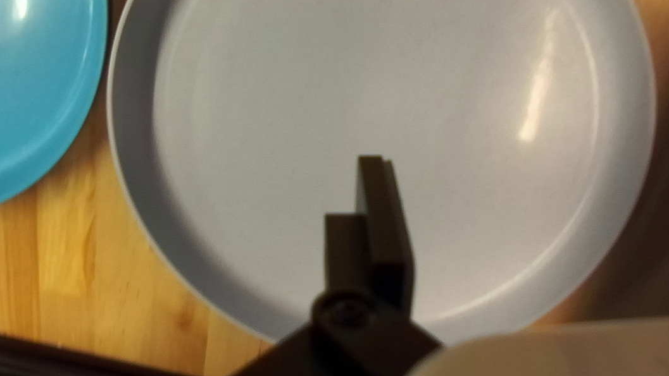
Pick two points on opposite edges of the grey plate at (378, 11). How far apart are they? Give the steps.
Physical span ≈ 24.5 cm
Edge pixels: (109, 98), (653, 98)
Apparent span = 653 − 109 = 544 px
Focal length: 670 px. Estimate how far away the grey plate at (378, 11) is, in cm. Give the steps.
Distance = focal length × physical span ÷ apparent span = 670 × 24.5 ÷ 544 = 30.2 cm
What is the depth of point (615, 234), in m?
0.32
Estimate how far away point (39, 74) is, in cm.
34.3
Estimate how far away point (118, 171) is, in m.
0.33
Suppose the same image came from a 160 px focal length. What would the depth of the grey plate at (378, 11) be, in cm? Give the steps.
Distance = focal length × physical span ÷ apparent span = 160 × 24.5 ÷ 544 = 7.2 cm
